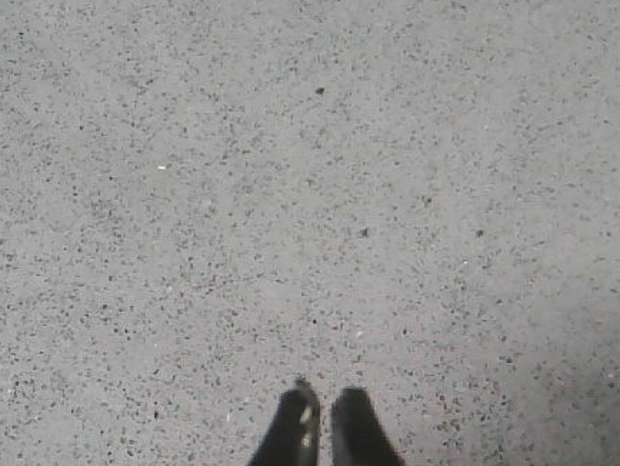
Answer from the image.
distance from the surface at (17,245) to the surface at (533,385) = 27.8 centimetres.
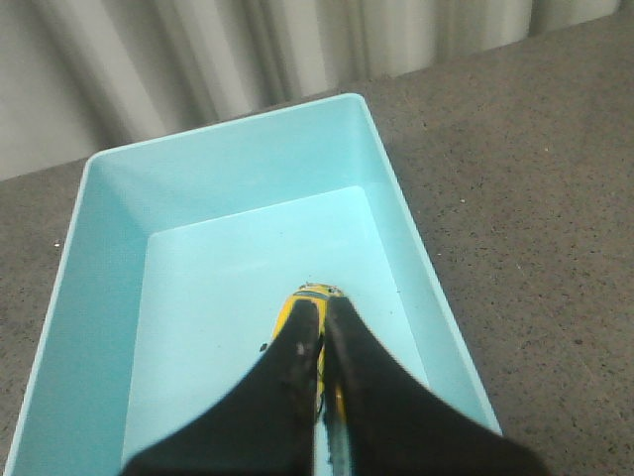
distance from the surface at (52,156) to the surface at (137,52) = 16.7 centimetres.
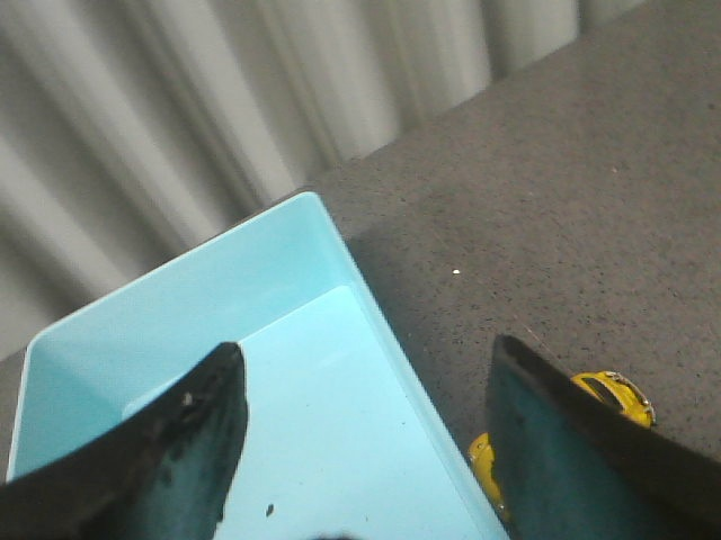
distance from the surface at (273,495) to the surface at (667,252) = 33.0 centimetres.
